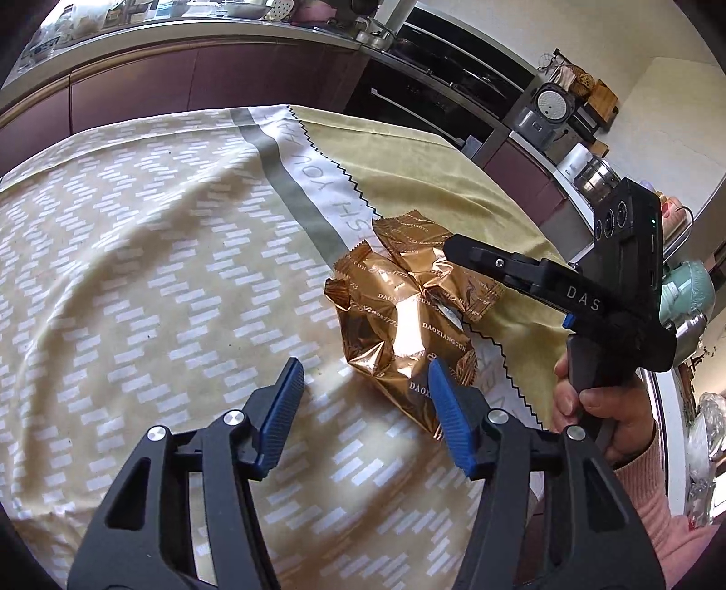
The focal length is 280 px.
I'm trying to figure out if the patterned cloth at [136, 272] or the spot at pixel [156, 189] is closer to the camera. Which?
The patterned cloth at [136, 272], by the look of it.
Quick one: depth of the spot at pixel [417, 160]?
Its depth is about 0.332 m.
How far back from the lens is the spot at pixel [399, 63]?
It's roughly 1.072 m from the lens.
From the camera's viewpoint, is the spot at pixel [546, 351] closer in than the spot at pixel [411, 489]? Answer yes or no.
no
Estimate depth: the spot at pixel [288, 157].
Close to 0.211 m.
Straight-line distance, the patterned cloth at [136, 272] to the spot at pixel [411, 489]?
I'd say 0.168 m.
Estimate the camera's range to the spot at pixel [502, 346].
0.186 m, roughly.
